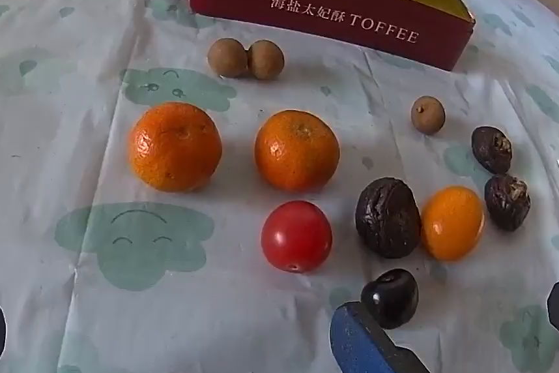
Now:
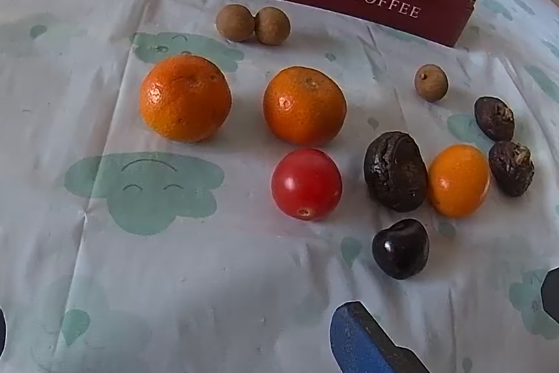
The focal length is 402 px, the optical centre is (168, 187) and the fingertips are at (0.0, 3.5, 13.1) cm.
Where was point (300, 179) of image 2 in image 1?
[290, 234]
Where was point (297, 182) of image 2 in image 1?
[287, 236]
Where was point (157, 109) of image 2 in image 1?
[146, 162]
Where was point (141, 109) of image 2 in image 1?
[130, 159]
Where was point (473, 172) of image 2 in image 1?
[468, 217]
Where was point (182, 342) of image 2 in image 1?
out of view
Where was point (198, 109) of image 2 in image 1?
[187, 163]
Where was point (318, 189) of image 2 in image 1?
[307, 243]
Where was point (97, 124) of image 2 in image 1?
[87, 172]
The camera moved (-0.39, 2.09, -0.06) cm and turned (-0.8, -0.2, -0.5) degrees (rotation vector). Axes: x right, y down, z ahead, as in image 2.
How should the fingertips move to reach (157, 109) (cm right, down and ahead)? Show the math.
In image 1: (146, 162)
Lens distortion: small
With the camera's turn undone = (146, 162) rotated by (0.8, 0.2, 0.5) degrees = (148, 156)
Parallax in y = 156 - 109 = 47 px
Pixels from centre = 156 - 187 = -31 px
Depth = (focal length * move down - pixels from centre * move ahead) / parallax = (402 * 2.09 - (-31) * (-0.06)) / 47 = (840.18 - 1.86) / 47 = 838.32 / 47 = 17.8 cm
Right of the camera = (x - centre x) * depth / focal length = (157 - 168) * 17.8 / 402 = -0.5 cm
Down from the camera = (y - centre y) * depth / focal length = (109 - 187) * 17.8 / 402 = -3.5 cm
From the fingertips = (right, down, depth) - fingertips = (-0.5, -3.5, 17.8) - (0.0, 3.5, 13.1) = (-0.5, -7.0, 4.7) cm
Between the fingers? no
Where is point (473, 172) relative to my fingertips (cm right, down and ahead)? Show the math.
In image 1: (468, 217)
Lens distortion: too large to triangulate
Estimated depth ~ 15.5 cm
Right of the camera ~ 15.0 cm
Down from the camera ~ -0.7 cm
From the fingertips = (right, down, depth) - fingertips = (15.0, -0.7, 15.5) - (0.0, 3.5, 13.1) = (15.0, -4.2, 2.4) cm
Between the fingers? no
